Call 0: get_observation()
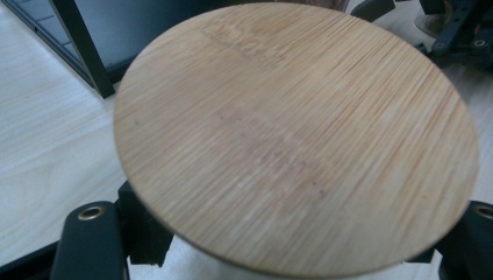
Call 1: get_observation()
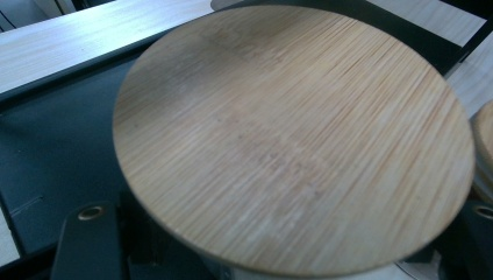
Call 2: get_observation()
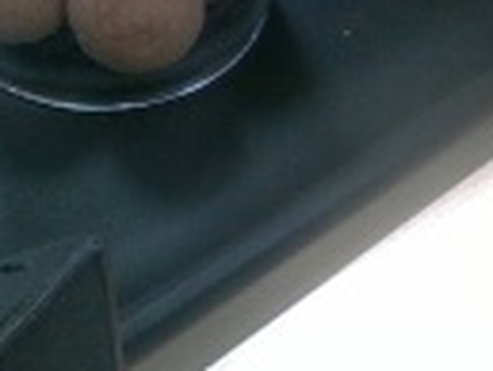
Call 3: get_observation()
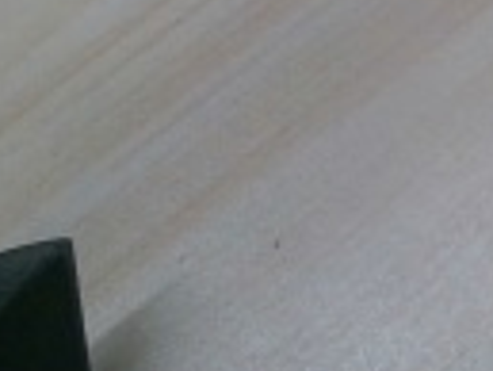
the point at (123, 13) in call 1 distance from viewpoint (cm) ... 28.5
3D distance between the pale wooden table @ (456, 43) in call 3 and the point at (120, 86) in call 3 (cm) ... 5.0
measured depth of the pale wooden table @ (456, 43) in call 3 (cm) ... 12.0
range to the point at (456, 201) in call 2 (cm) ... 16.0
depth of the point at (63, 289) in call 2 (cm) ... 8.4
